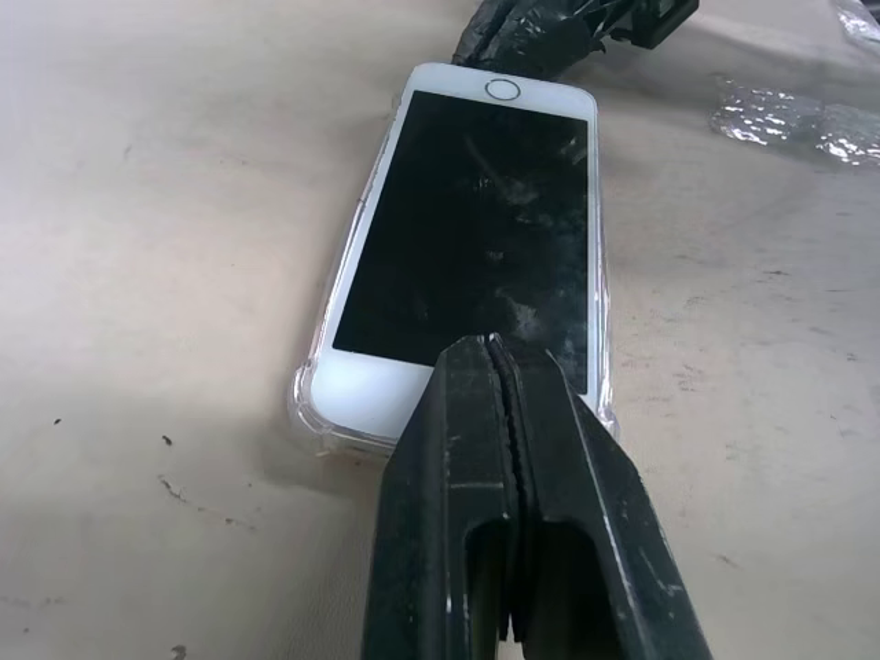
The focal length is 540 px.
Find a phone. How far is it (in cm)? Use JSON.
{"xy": [475, 239], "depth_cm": 12.6}
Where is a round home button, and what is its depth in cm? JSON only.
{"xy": [505, 90], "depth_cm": 15.9}
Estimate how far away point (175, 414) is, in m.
0.10
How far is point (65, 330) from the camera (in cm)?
10.5
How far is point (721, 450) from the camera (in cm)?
10.4
